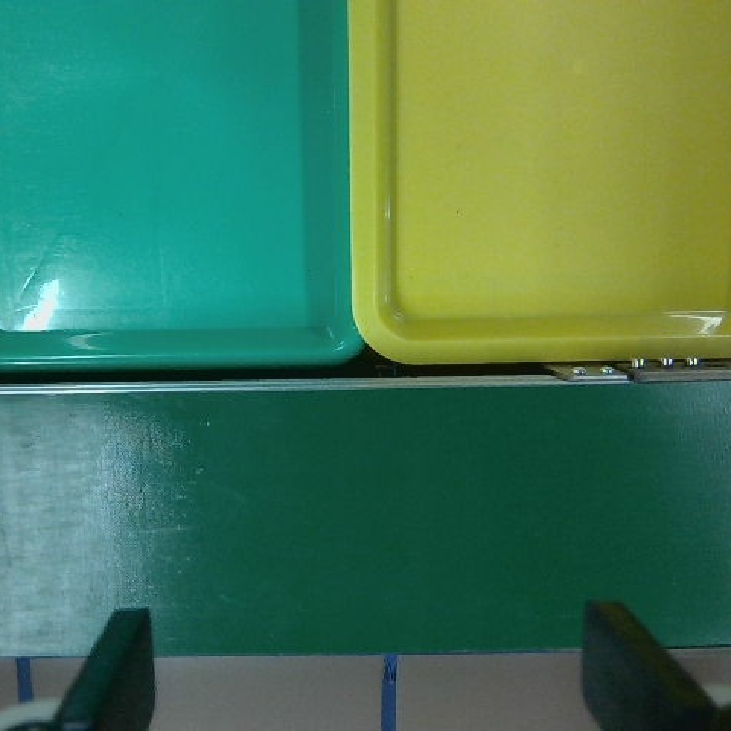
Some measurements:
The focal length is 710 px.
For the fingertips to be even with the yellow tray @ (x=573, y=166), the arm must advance 27.2cm.
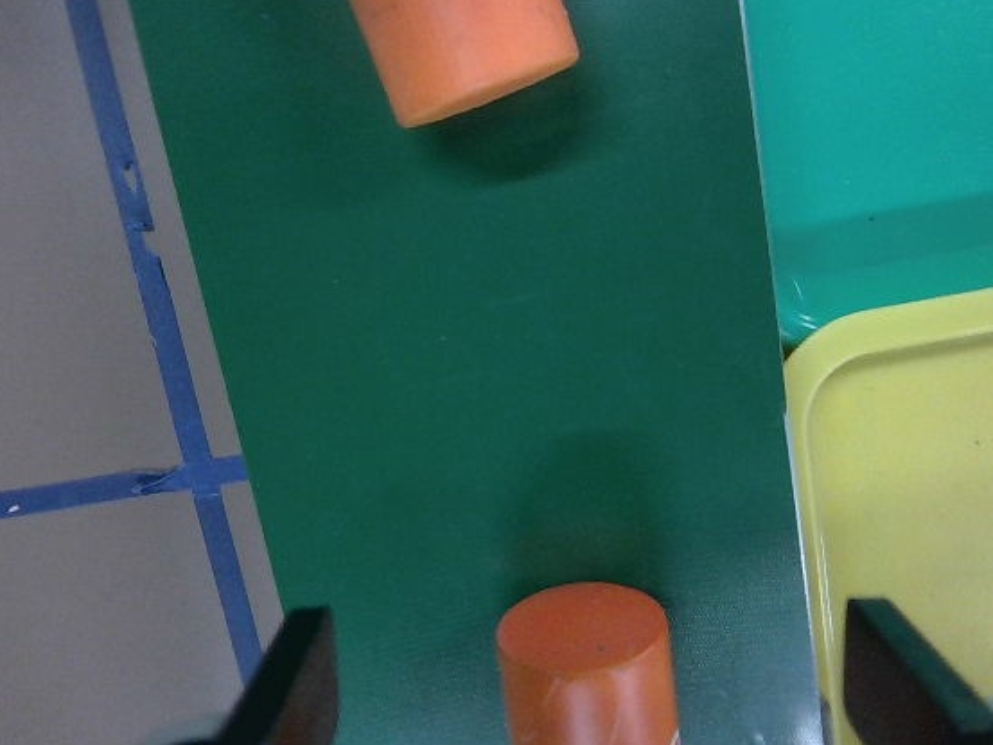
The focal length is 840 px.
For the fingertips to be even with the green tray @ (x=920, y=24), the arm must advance 13.6cm.
